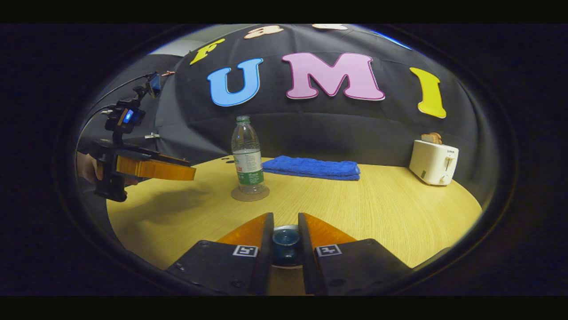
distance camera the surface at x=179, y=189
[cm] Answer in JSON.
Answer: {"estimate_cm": 38.5}
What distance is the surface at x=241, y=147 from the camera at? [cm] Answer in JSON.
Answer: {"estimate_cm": 31.9}
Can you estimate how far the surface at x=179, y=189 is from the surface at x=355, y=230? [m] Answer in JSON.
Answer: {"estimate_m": 0.524}
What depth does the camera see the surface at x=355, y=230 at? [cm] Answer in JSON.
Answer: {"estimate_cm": 20.6}
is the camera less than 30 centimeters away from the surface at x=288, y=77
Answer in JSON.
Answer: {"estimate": false}
